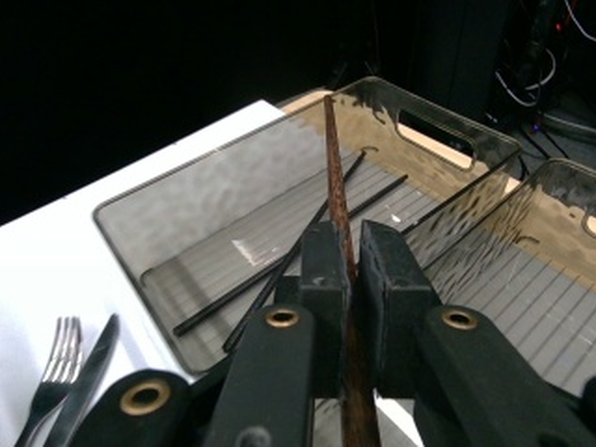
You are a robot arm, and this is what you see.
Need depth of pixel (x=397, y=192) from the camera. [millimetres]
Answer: 361 millimetres
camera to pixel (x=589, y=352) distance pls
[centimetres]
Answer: 24.4 centimetres
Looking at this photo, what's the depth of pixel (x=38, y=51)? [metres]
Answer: 0.678 metres
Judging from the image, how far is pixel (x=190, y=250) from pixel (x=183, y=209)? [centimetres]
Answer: 3.9 centimetres
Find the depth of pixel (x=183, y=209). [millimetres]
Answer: 318 millimetres
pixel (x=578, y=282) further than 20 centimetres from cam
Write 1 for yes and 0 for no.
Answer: 1
